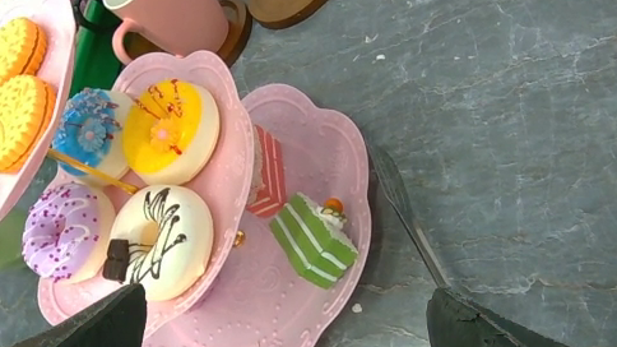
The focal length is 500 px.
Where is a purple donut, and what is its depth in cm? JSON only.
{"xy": [68, 220], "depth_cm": 31.8}
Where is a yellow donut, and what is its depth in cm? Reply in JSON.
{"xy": [172, 121], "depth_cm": 28.7}
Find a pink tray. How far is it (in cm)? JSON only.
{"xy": [47, 7], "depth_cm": 24.6}
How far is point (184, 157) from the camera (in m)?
0.291
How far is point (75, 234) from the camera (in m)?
0.313
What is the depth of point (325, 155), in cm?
38.4
